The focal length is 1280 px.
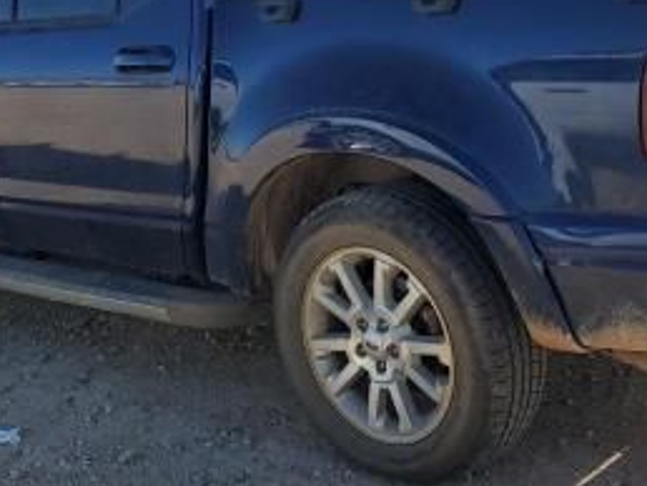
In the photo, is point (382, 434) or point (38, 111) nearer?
point (382, 434)

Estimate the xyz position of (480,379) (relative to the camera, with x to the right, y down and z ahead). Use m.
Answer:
(0.44, 0.38, 3.58)

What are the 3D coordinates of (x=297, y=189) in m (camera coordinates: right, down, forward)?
(-0.08, -0.17, 4.06)

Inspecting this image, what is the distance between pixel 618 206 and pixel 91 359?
2.63 metres

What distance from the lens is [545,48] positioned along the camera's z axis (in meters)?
3.19

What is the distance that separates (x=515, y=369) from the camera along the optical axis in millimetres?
3575

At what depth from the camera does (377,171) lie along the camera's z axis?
3899 millimetres

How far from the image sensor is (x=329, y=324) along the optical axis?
400 cm

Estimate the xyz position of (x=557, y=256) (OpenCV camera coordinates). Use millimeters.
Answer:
(608, 35, 3303)

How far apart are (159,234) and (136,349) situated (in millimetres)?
945

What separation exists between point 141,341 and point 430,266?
2024 mm

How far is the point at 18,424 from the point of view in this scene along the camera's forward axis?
461 centimetres

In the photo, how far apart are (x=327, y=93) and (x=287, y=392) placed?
1.37 meters

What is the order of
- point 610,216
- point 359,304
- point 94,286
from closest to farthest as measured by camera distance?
point 610,216 < point 359,304 < point 94,286

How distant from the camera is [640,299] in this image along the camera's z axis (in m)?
3.20

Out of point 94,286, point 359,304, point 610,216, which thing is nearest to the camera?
point 610,216

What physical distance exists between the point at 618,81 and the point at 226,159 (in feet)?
4.61

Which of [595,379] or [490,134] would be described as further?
[595,379]

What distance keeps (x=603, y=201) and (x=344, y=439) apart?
48.7 inches

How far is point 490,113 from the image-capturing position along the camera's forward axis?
3348mm

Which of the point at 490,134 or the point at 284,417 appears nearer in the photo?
the point at 490,134

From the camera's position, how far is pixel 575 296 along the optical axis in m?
3.32

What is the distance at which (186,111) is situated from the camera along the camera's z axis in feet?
13.5
